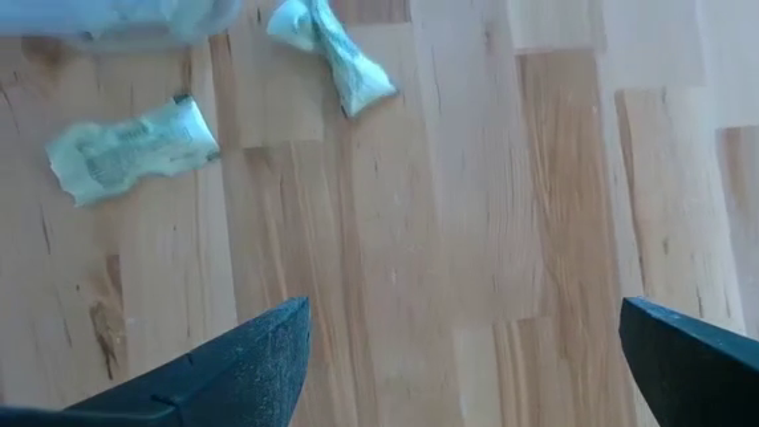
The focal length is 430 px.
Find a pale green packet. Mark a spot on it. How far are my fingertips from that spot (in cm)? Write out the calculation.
Where the fingertips would meet: pixel (471, 313), depth ≈ 10.9 cm
Pale green packet: pixel (161, 143), depth ≈ 17.1 cm
Forward = object depth − fingertip depth = 17.1 − 10.9 = 6.2 cm
Right of the fingertips ≈ -11.8 cm
Down from the fingertips ≈ -5.7 cm
Straight-line distance = √(forward² + right² + down²) = √(6.2² + (-11.8)² + (-5.7)²) = 14.5 cm
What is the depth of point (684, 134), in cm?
19.9
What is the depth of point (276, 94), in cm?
18.4
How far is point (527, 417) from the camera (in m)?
0.185
